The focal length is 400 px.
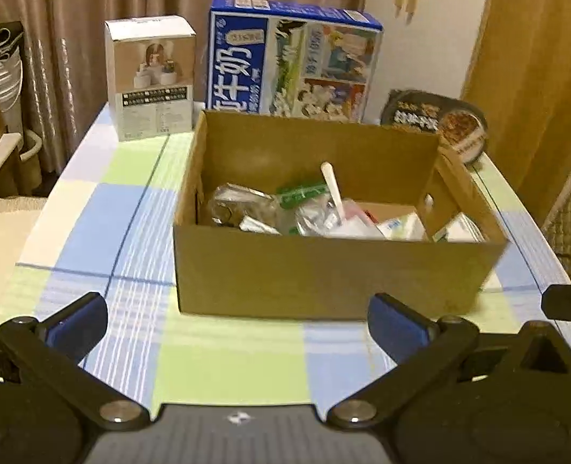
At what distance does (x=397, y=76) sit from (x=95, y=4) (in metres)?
1.162

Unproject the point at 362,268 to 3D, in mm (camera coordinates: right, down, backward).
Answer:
(69, 33, -350)

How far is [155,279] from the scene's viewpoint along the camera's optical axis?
1.407 feet

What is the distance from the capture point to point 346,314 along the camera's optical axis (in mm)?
408

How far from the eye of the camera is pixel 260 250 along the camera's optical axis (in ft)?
1.088

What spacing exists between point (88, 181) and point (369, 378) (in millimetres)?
460

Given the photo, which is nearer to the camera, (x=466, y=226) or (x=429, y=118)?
(x=466, y=226)

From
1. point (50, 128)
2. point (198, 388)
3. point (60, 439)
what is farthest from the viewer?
point (50, 128)

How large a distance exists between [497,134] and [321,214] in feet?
1.952

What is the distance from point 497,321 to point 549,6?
0.668 meters

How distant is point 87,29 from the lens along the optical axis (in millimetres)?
1268

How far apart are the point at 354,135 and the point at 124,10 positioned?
1.282 meters

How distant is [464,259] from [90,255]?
411 millimetres

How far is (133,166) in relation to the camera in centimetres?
56.6

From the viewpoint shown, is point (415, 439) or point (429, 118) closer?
point (415, 439)

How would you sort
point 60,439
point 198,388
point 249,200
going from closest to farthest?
point 60,439
point 198,388
point 249,200

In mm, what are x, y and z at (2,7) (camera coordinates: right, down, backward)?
(-1170, -927, -1143)

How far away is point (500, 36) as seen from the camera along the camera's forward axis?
2.254ft

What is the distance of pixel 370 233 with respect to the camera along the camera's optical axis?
0.459m

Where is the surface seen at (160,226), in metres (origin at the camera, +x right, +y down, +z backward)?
(-0.159, -0.006, -0.488)

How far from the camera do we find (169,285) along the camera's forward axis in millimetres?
427

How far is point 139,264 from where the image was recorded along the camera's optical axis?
439 millimetres

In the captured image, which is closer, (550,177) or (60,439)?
(60,439)
